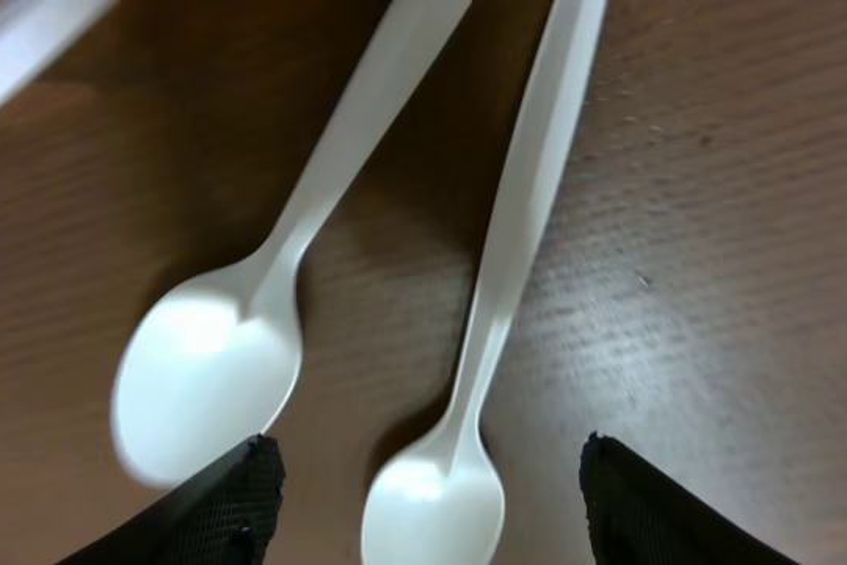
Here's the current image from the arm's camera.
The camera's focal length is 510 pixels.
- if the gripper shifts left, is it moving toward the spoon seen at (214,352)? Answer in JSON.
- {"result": true}
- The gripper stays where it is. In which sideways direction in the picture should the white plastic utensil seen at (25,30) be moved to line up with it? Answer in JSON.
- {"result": "right"}
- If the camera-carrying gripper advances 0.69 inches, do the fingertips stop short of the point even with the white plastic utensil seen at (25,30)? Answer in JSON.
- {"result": true}
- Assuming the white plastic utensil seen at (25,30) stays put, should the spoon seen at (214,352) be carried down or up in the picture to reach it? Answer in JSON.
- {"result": "up"}
